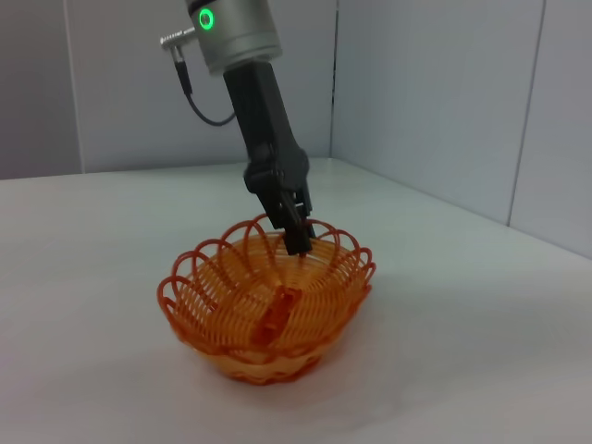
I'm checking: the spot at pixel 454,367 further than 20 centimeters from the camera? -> yep
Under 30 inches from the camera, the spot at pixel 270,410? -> yep
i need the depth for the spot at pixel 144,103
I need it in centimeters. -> 81 centimeters
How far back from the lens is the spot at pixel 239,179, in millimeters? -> 784 millimeters
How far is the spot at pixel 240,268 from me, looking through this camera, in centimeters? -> 40 centimeters
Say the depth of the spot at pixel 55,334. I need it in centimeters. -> 37 centimeters
